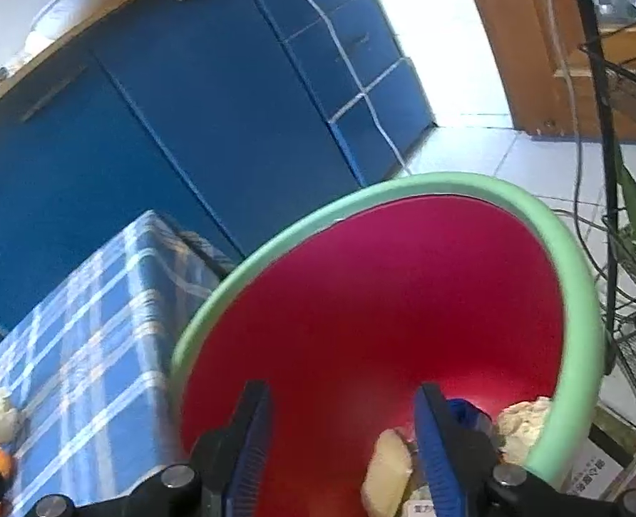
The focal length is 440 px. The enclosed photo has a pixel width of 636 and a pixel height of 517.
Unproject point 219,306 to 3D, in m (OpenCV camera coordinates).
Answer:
(-0.068, 0.033, 0.298)

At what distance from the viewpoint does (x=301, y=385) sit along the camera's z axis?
343 millimetres

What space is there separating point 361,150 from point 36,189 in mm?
822

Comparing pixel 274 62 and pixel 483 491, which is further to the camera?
pixel 274 62

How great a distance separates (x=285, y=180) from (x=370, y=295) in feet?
2.407

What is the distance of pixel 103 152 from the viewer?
0.721 metres

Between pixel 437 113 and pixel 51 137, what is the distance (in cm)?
111.6

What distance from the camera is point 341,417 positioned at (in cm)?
36.9

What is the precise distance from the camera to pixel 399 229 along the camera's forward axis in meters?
0.292

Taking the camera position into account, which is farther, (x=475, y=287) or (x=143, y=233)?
(x=143, y=233)

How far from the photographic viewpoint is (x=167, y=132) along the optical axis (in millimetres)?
801

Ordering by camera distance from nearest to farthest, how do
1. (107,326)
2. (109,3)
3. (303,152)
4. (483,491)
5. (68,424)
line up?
1. (483,491)
2. (68,424)
3. (107,326)
4. (109,3)
5. (303,152)

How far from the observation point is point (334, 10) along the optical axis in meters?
1.011

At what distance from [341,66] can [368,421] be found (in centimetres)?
94.0

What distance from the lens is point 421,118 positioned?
4.300 feet

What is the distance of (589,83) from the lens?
0.844 m

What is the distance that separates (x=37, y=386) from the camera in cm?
30.6

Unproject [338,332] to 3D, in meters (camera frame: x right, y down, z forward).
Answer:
(0.016, 0.059, 0.347)

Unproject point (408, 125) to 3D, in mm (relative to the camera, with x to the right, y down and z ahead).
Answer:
(273, -407, 1274)

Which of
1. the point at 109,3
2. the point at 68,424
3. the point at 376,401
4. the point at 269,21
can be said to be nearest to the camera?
the point at 68,424

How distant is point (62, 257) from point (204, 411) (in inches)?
23.63

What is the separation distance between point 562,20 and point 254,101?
73.4cm

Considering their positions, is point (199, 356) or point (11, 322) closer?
point (199, 356)
